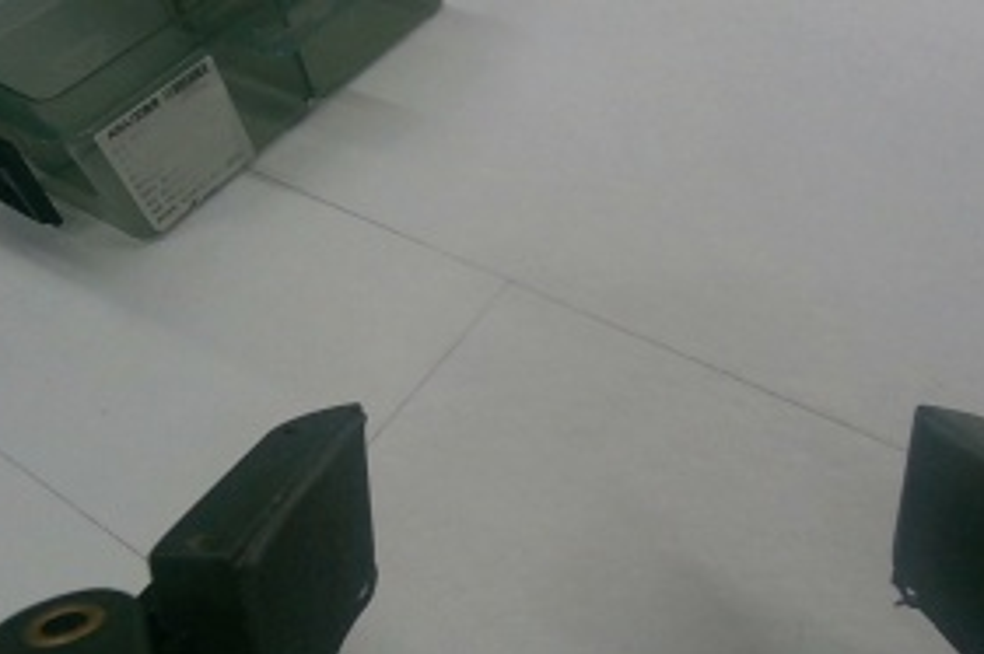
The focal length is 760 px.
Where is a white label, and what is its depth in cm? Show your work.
Pixel: (173, 145)
Endpoints: (126, 184), (236, 108)
Apparent size = √((236 - 126)² + (184 - 108)²) = 134 px
Physical size ≈ 3.3 cm
Distance = focal length × physical size / apparent size = 760 × 3.3 / 134 = 18.7 cm
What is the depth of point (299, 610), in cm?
7.5
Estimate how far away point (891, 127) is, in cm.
20.0
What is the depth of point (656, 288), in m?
0.17
